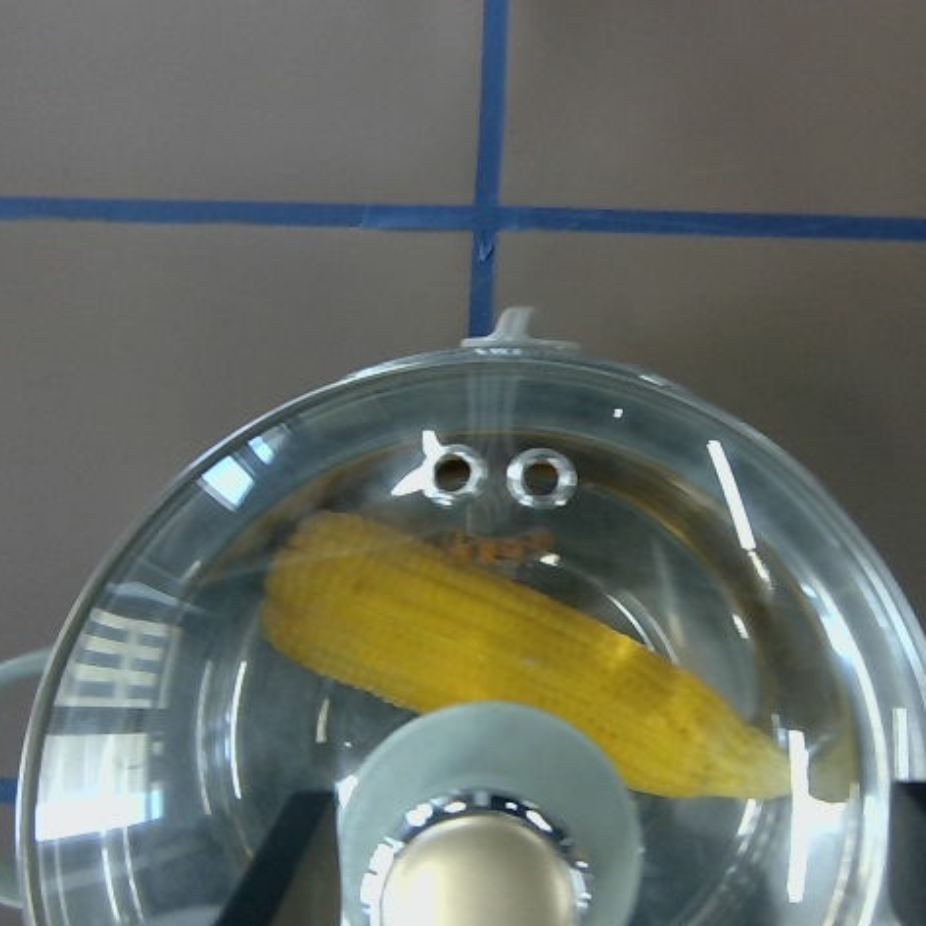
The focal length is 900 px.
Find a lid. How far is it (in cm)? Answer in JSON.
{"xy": [449, 523], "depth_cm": 27.5}
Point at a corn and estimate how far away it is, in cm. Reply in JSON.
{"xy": [370, 607], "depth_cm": 27.0}
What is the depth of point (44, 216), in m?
0.372
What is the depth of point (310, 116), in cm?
37.5
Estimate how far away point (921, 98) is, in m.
0.378
